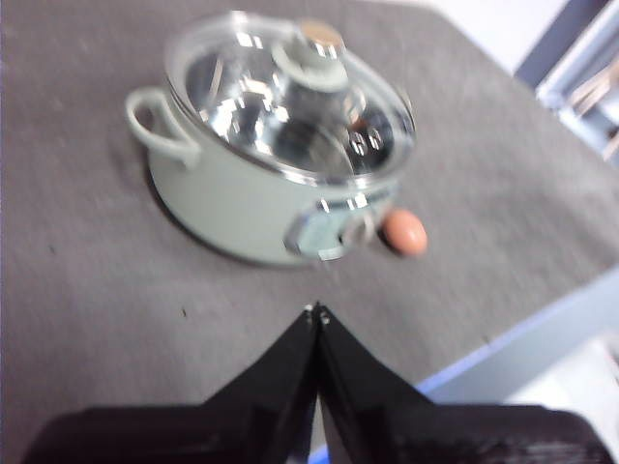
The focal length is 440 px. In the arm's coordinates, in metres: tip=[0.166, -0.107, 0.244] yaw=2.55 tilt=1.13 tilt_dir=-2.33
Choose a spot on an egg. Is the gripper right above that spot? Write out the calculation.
Egg: pixel (402, 227)
Spot straight below the gripper: below the picture
Gap right in the picture ≈ 0.179 m
Gap up in the picture ≈ 0.277 m
Picture right, in the arm's axes = (cos(yaw), sin(yaw)) = (cos(2.55), sin(2.55)) = (-0.830, 0.558)
Picture up, in the arm's axes = (-sin(yaw), cos(yaw)) = (-0.558, -0.830)
Move = gap right × picture right + gap up × picture up = 0.179 × (-0.830, 0.558) + 0.277 × (-0.558, -0.830) = (-0.303, -0.130) m
New position = tip + move = (0.166, -0.107) + (-0.303, -0.130) = (-0.137, -0.237) m
Distance to move = √((-0.303)² + (-0.130)²) = 0.330 m
Lined up (within 0.02 m)? 0.330 ≥ 0.02, so no
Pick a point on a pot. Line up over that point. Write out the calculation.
Pot: pixel (263, 193)
Spot straight below the gripper: below the picture
Gap right in the picture ≈ 0.000 m
Gap up in the picture ≈ 0.186 m
Picture right, in the arm's axes = (cos(yaw), sin(yaw)) = (cos(2.55), sin(2.55)) = (-0.830, 0.558)
Picture up, in the arm's axes = (-sin(yaw), cos(yaw)) = (-0.558, -0.830)
Move = gap right × picture right + gap up × picture up = 0.000 × (-0.830, 0.558) + 0.186 × (-0.558, -0.830) = (-0.104, -0.154) m
New position = tip + move = (0.166, -0.107) + (-0.104, -0.154) = (0.062, -0.261) m
Distance to move = √((-0.104)² + (-0.154)²) = 0.186 m
Lined up already (within 0.02 m)? 0.186 ≥ 0.02, so no
